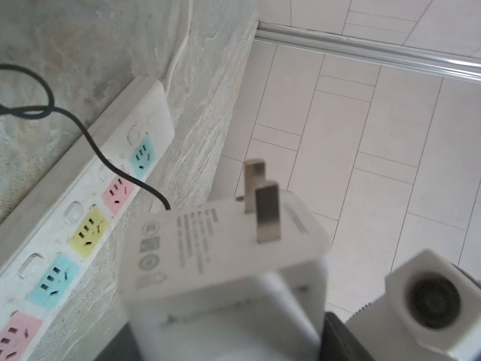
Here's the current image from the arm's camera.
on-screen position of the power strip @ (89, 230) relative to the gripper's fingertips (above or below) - Above
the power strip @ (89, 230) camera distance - 0.241 m
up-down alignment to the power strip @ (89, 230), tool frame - Down by 0.069 m
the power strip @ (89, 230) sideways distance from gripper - Left by 0.125 m
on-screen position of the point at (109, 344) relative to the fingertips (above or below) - Below
